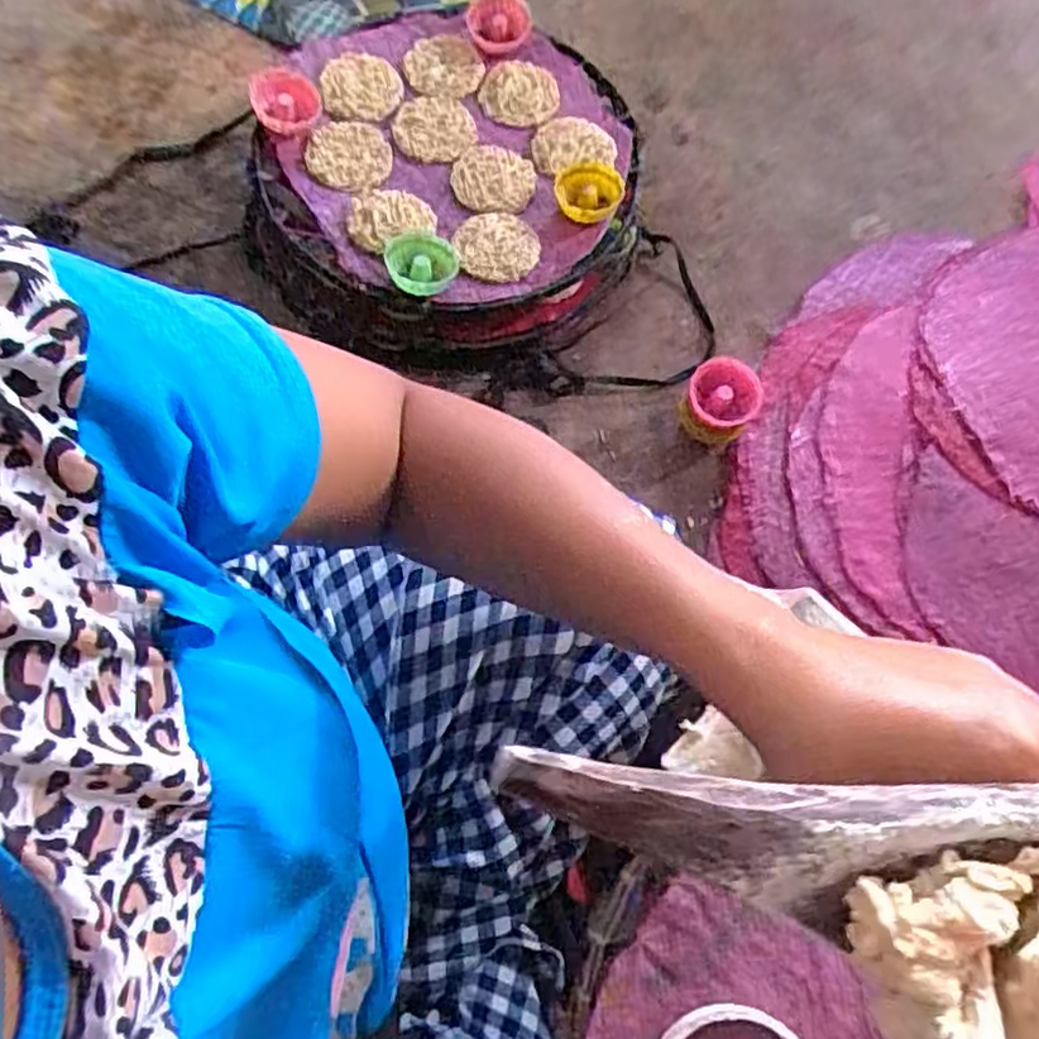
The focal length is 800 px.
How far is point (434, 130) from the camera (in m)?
0.756
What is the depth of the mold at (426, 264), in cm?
69.6
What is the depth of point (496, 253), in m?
0.718
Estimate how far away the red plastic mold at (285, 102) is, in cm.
74.0
